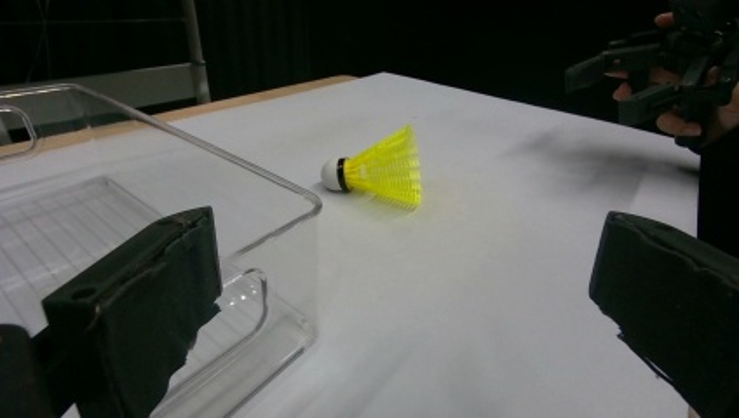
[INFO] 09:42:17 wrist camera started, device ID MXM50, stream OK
Need depth of pixel (586, 361) from the camera. Answer in inches.
7.6 inches.

Depth estimate for the tray wall at pixel (218, 155), please. Answer in inches.
7.3 inches.

Which is nearer to the camera, would you say: the cork at pixel (332, 175) or pixel (232, 363)?
Pixel (232, 363).

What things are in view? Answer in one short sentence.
There is a yellow and white shuttlecock, a clear plastic bin, a white tabletop, dark gripper jaws and part of a hand.

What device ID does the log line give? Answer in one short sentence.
The device ID is MXM50.

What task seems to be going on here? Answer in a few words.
Putting a shuttlecock in a bin

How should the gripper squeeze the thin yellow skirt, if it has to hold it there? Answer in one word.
Gently

I'd like the distance from the camera to pixel (98, 169). Answer in inches.
12.2 inches.

